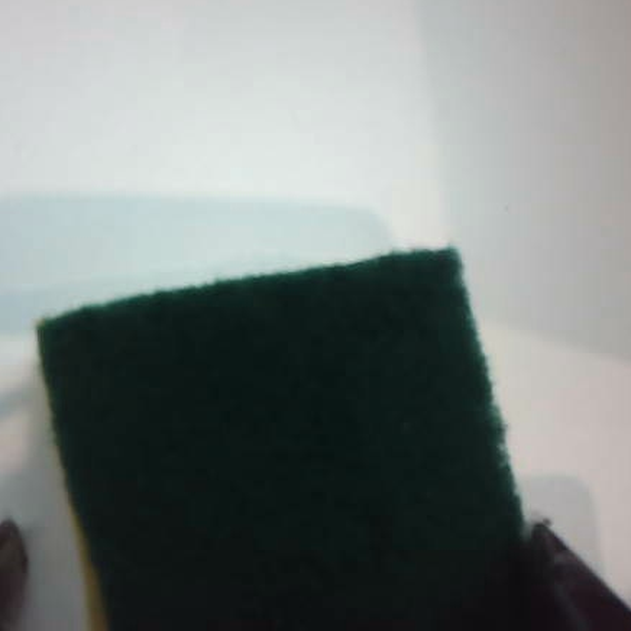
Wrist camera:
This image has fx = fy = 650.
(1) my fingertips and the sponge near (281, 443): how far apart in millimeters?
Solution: approximately 15 mm
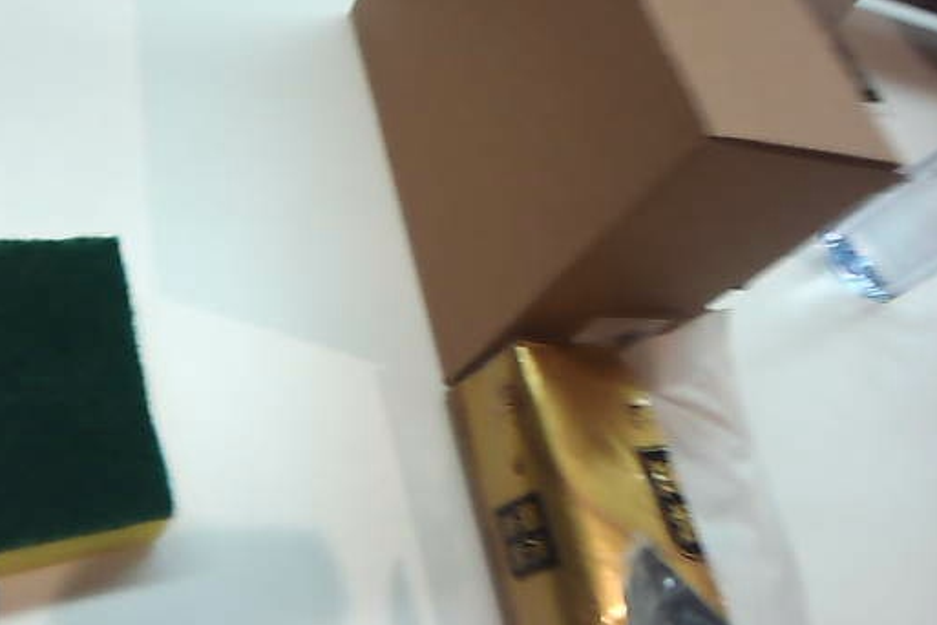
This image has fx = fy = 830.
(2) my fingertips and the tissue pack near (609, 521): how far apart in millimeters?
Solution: approximately 218 mm
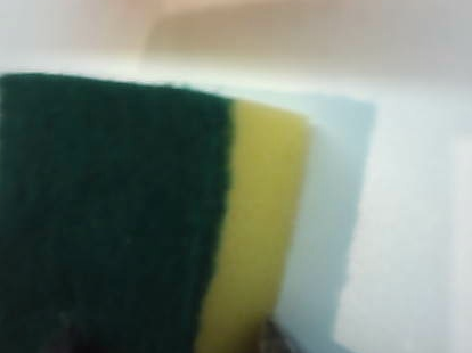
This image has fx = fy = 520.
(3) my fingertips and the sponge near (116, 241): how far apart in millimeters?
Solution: approximately 20 mm
